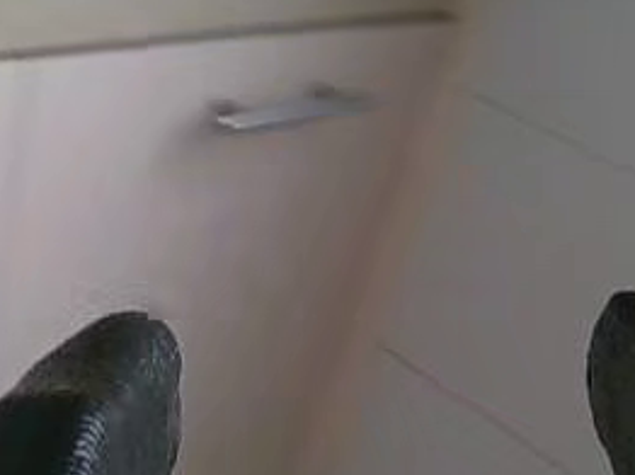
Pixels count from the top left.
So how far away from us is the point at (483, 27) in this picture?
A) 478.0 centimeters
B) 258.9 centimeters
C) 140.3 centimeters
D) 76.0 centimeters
D) 76.0 centimeters
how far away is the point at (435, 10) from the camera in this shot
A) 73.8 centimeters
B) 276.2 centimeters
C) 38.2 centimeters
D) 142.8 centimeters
A) 73.8 centimeters
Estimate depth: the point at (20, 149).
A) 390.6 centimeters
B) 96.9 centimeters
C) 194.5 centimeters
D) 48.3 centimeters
D) 48.3 centimeters
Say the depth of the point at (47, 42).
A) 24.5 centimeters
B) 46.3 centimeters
B) 46.3 centimeters
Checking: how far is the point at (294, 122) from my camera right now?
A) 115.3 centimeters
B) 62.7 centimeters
B) 62.7 centimeters
